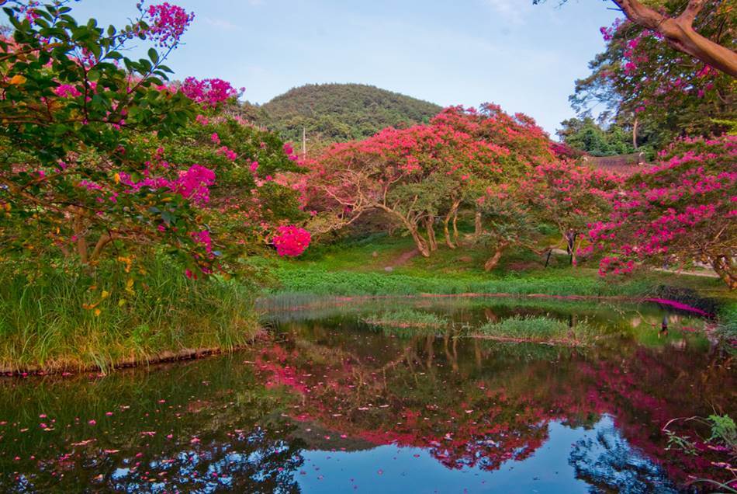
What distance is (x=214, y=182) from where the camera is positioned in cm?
944

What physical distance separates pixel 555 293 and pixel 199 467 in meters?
16.6

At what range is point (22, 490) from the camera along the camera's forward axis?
380 cm

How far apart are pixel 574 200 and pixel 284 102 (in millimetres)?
49422

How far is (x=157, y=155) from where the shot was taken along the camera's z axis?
8.14m

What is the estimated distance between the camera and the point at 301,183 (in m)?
22.8

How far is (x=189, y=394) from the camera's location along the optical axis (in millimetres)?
6410

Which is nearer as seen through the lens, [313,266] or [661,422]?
[661,422]

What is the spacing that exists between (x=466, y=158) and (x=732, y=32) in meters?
15.8

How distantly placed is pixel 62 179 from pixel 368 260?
2217 cm

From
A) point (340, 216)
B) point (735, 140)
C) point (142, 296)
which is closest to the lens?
point (142, 296)

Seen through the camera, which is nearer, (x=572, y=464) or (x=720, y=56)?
(x=720, y=56)

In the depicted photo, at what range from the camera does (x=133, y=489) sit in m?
3.86

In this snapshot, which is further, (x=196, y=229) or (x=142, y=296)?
(x=142, y=296)

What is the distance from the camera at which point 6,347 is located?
706 cm

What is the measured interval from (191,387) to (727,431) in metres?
6.17

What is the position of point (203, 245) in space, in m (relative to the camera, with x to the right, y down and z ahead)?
(-1.02, -0.01, 3.01)

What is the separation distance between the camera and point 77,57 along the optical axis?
2654 millimetres

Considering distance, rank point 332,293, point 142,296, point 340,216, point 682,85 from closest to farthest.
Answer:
point 682,85, point 142,296, point 332,293, point 340,216

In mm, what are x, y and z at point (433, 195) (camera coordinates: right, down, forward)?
(2853, -2272, 21406)

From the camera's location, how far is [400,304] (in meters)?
16.3

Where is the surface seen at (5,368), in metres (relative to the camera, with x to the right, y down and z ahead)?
(-5.29, 1.77, 7.09)

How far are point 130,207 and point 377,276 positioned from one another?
17792mm
